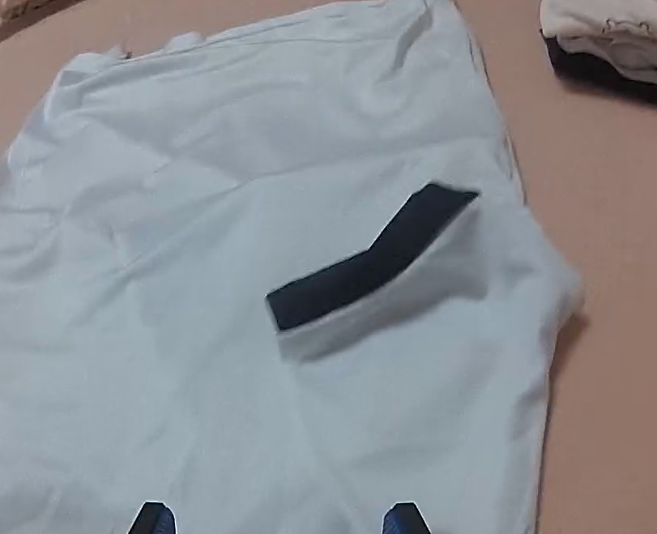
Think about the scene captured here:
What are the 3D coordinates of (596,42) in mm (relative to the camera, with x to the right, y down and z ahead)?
(163, -147, 253)

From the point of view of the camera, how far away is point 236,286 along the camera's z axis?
20.9 cm

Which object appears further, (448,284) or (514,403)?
(448,284)

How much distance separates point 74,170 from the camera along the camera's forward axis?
0.32 m

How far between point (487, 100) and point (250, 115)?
0.14 metres

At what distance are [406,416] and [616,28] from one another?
0.25 meters

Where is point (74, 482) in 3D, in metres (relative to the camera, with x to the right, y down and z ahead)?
(-0.104, 0.084, 0.170)

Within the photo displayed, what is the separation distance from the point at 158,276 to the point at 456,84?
0.21 metres

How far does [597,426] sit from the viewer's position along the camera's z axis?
15.9 cm

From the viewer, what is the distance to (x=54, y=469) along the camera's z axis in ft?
0.57

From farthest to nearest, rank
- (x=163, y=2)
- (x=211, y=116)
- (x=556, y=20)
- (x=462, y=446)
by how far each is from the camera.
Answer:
(x=163, y=2), (x=211, y=116), (x=556, y=20), (x=462, y=446)

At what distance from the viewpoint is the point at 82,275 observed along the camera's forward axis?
24.2 cm

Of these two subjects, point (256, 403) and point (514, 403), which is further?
point (256, 403)

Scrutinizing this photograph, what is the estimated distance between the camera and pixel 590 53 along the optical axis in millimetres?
269

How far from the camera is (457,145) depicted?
0.23 m

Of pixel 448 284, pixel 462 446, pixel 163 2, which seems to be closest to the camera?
pixel 462 446

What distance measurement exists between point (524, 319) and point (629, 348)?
0.06m

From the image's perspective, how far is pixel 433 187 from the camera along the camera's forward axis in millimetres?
174

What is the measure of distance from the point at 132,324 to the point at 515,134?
0.22 m

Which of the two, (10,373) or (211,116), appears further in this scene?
(211,116)

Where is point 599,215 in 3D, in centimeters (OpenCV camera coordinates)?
(13.0, -3.1, 21.7)

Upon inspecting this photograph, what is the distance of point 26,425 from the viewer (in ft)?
0.63

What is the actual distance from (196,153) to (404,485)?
8.82 inches
